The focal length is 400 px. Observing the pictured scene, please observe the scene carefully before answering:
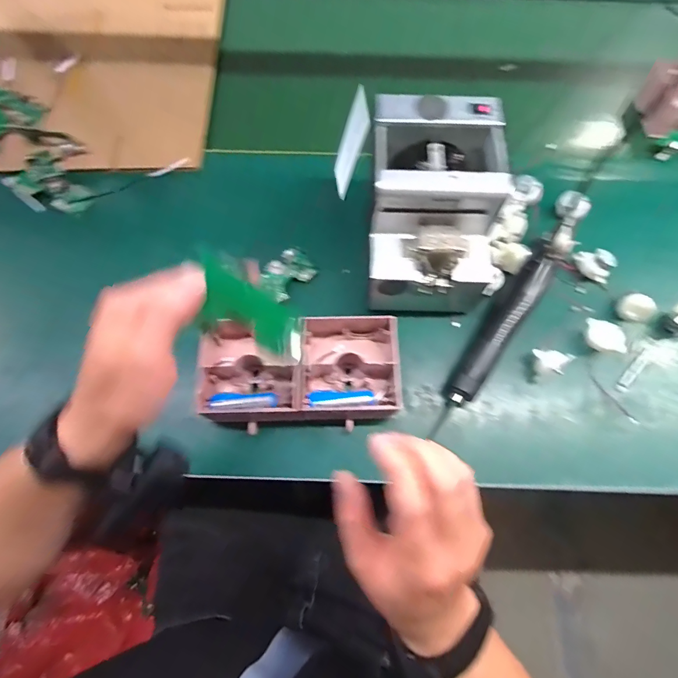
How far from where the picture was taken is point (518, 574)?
100.9 cm

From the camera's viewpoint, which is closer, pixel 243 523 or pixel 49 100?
pixel 243 523

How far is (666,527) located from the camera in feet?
3.08

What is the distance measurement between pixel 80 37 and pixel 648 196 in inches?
34.81

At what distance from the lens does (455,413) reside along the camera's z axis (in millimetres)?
442

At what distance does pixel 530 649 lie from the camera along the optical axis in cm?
96.7

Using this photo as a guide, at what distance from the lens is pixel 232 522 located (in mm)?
457

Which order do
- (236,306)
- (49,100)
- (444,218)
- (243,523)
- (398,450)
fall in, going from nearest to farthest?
(398,450)
(236,306)
(444,218)
(243,523)
(49,100)

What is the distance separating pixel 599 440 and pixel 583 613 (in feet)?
2.81

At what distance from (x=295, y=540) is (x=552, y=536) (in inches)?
32.52

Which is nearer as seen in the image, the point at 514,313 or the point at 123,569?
the point at 514,313

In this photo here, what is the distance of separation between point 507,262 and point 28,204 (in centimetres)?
61.1

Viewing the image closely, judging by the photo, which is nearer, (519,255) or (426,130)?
(426,130)

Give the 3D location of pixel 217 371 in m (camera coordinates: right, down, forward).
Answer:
(-0.126, 0.034, 0.416)

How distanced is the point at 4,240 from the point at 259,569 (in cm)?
55.1

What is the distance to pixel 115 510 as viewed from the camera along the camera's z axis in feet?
0.90

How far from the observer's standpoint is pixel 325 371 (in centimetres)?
44.1

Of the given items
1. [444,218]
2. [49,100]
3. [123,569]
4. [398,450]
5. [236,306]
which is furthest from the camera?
[123,569]

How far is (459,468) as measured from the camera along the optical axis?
24.4 centimetres

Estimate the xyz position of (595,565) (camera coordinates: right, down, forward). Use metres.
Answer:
(0.633, 0.560, 0.985)

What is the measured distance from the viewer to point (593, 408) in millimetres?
440

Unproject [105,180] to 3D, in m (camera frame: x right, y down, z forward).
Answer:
(-0.308, -0.209, 0.526)

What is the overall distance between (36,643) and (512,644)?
107.2 centimetres
